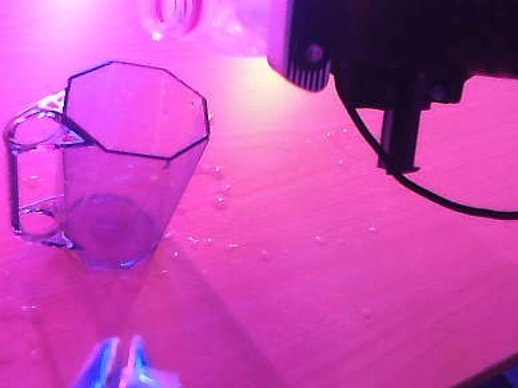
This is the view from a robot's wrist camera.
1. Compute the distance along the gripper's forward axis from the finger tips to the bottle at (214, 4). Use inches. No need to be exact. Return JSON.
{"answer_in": 10}
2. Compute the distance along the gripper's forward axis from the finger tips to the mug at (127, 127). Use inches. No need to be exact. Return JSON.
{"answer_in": 9}
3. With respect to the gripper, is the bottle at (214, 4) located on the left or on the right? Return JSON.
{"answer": "right"}
